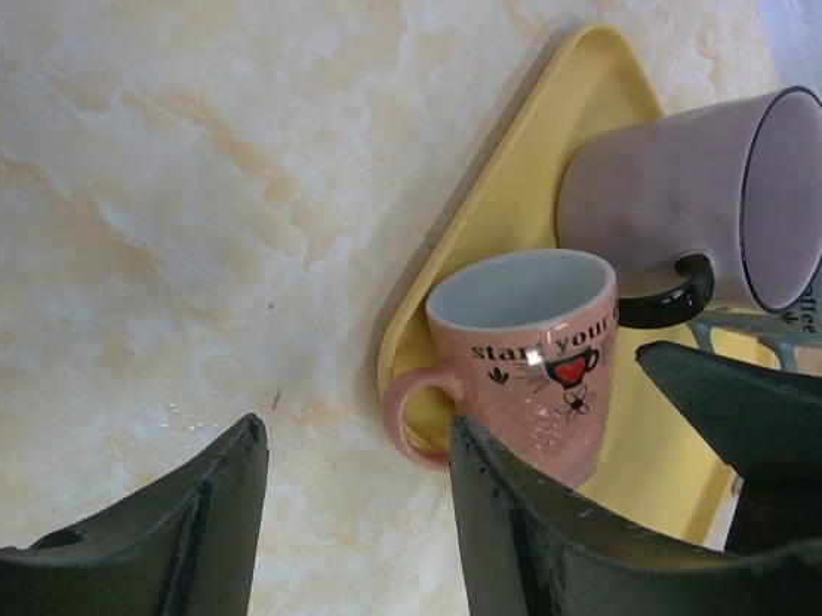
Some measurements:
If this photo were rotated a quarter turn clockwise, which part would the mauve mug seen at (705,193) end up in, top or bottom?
bottom
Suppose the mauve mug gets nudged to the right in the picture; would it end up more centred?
no
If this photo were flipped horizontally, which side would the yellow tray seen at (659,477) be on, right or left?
left
